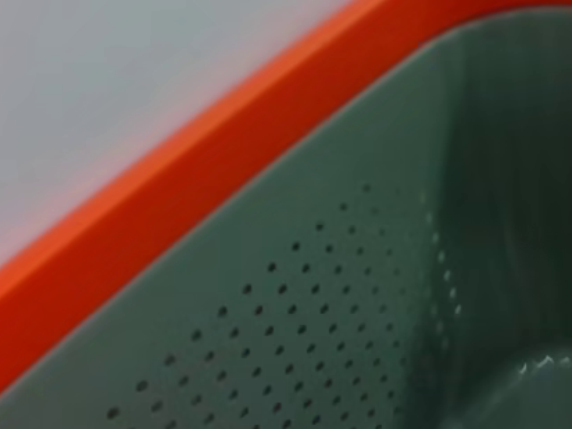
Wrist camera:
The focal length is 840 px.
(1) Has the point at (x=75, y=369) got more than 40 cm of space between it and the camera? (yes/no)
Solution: no
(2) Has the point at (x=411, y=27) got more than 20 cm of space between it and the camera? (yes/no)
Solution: yes
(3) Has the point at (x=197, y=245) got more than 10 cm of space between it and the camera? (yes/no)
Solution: yes
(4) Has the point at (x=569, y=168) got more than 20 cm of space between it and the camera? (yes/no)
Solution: yes
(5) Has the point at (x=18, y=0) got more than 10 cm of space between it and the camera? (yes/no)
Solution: yes
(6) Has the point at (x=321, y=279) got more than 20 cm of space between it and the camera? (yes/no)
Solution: yes
